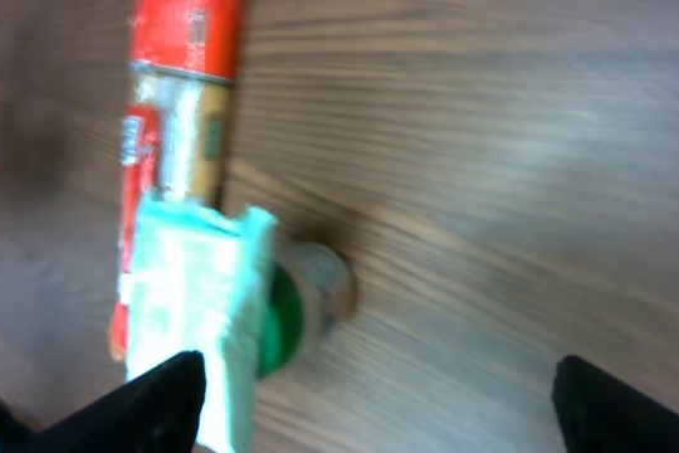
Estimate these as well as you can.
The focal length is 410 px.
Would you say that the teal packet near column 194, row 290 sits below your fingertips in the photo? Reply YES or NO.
NO.
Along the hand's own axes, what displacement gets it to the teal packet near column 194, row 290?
0.083 meters left, 0.029 meters down, 0.078 meters forward.
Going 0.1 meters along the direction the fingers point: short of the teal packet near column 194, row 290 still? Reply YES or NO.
NO
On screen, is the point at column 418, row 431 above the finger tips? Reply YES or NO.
NO.
